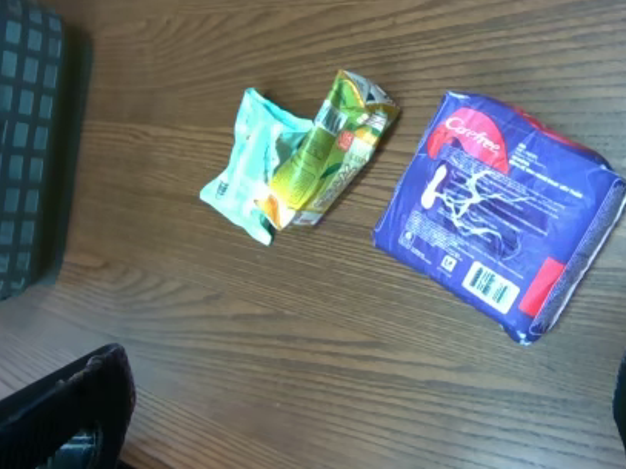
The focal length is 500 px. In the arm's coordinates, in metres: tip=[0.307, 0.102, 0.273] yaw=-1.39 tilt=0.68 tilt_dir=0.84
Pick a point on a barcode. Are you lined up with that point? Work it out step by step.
Barcode: at (486, 283)
Where the gripper would land if lowered straight down: (542, 279)
Offset right in the picture ≈ -0.033 m
Offset up in the picture ≈ -0.003 m
Picture right, in the arm's axes = (cos(yaw), sin(yaw)) = (cos(-1.39), sin(-1.39)) = (0.180, -0.984)
Picture up, in the arm's axes = (-sin(yaw), cos(yaw)) = (0.984, 0.180)
Move = offset right × picture right + offset up × picture up = -0.033 × (0.180, -0.984) + (-0.003) × (0.984, 0.180) = (-0.009, 0.032) m
Target = tip + move = (0.307, 0.102) + (-0.009, 0.032) = (0.298, 0.134) m
Length of the move = √((-0.009)² + 0.032²) = 0.033 m
Lined up (within 0.02 m)? 0.033 ≥ 0.02, so no
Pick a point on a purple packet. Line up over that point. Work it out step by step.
Purple packet: at (509, 197)
Where the gripper would land if lowered straight down: (542, 279)
Offset right in the picture ≈ -0.018 m
Offset up in the picture ≈ 0.050 m
Picture right, in the arm's axes = (cos(yaw), sin(yaw)) = (cos(-1.39), sin(-1.39)) = (0.180, -0.984)
Picture up, in the arm's axes = (-sin(yaw), cos(yaw)) = (0.984, 0.180)
Move = offset right × picture right + offset up × picture up = -0.018 × (0.180, -0.984) + 0.050 × (0.984, 0.180) = (0.046, 0.027) m
Target = tip + move = (0.307, 0.102) + (0.046, 0.027) = (0.353, 0.129) m
Length of the move = √(0.046² + 0.027²) = 0.053 m
Lined up before moving (within 0.02 m)? 0.053 ≥ 0.02, so no
